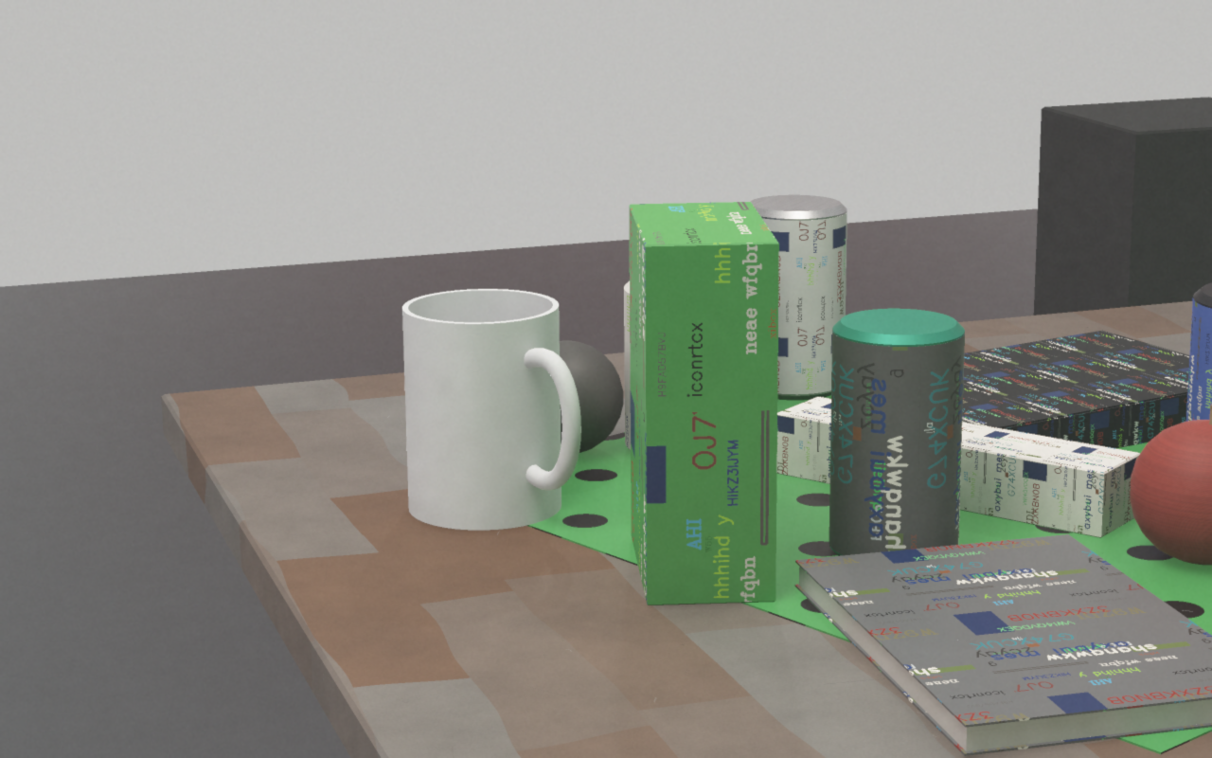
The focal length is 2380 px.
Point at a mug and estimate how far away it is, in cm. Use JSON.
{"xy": [487, 408], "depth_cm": 125.1}
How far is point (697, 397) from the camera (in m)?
1.13
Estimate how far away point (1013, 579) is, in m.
1.14
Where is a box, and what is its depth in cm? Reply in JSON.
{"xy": [704, 402], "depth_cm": 112.8}
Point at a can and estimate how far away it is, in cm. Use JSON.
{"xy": [896, 431], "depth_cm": 117.6}
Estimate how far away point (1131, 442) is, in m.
1.41
